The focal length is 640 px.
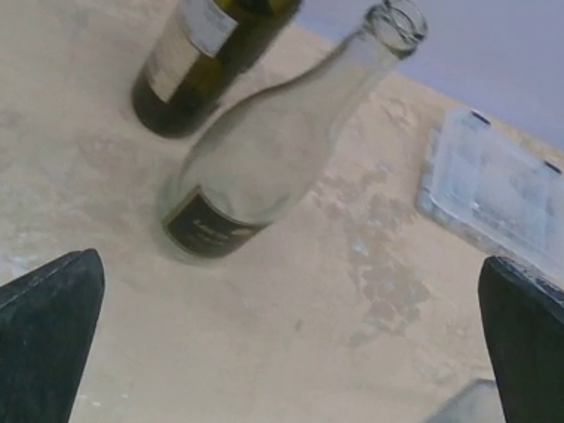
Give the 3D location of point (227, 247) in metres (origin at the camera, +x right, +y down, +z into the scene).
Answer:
(-0.041, 0.026, 0.501)

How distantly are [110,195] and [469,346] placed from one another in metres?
0.38

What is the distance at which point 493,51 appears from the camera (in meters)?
0.72

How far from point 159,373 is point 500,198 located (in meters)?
0.43

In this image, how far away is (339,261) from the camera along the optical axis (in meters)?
0.61

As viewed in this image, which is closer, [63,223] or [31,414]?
[31,414]

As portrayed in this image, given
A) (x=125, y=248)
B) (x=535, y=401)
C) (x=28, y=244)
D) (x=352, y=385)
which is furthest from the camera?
(x=352, y=385)

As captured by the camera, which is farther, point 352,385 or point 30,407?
point 352,385

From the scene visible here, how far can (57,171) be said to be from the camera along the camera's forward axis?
0.52 m

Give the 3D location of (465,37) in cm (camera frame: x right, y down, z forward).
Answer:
(20.9, -19.8, 70.5)

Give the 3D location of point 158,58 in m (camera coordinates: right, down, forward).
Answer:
(-0.098, -0.122, 0.509)

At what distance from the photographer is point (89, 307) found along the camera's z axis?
145 mm

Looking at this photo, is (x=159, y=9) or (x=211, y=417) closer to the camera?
(x=211, y=417)

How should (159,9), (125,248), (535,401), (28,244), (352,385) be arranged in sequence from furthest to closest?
(159,9) > (352,385) > (125,248) > (28,244) > (535,401)

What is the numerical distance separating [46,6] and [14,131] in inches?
5.11

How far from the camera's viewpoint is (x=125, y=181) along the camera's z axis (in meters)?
0.54

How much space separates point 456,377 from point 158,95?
0.39 m

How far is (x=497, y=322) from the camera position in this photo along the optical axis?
131mm

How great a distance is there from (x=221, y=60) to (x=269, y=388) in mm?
267

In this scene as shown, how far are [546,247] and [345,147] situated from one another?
0.854ft

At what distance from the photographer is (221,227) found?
469 mm

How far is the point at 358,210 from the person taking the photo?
0.65m

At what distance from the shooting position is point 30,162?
0.51 meters
